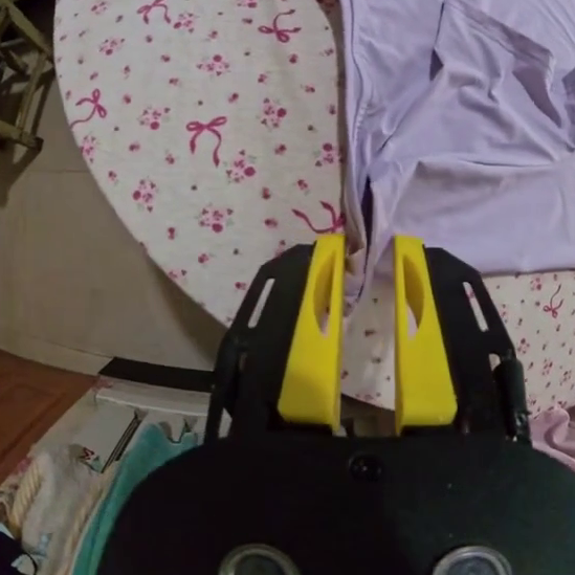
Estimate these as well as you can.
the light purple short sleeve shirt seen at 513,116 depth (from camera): 17.2 centimetres
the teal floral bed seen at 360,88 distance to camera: not in frame
